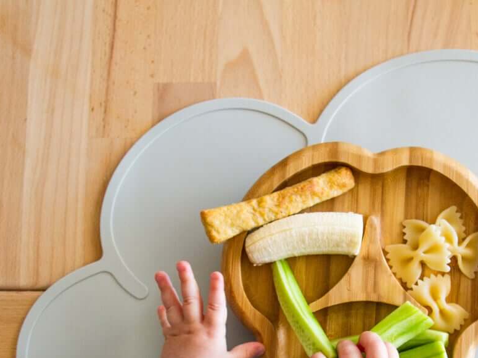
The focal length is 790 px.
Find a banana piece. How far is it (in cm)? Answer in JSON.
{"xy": [306, 236], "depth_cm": 50.5}
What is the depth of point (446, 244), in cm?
51.1
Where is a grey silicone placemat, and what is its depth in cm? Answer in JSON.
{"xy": [451, 107], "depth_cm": 56.0}
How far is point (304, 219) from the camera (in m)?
0.507
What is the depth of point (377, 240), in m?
0.516
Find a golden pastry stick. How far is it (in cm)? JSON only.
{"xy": [274, 204], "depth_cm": 50.8}
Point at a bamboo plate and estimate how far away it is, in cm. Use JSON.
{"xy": [370, 271], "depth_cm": 51.1}
